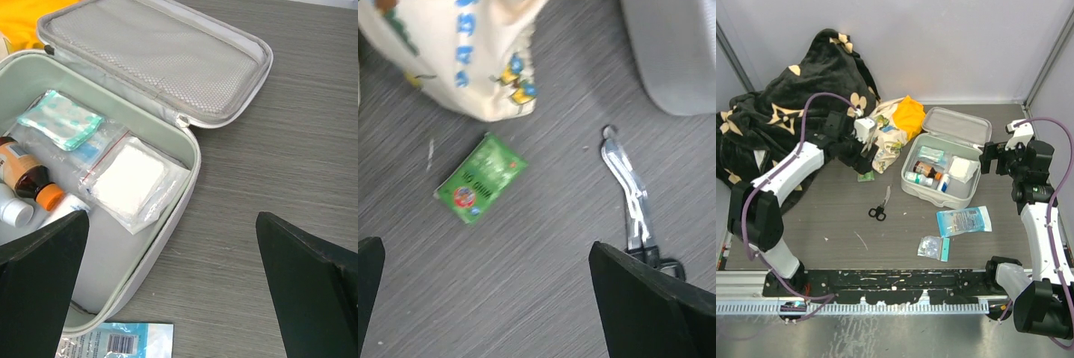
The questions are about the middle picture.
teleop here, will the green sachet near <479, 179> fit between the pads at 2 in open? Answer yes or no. Yes
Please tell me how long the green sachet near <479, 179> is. Approximately 2 in
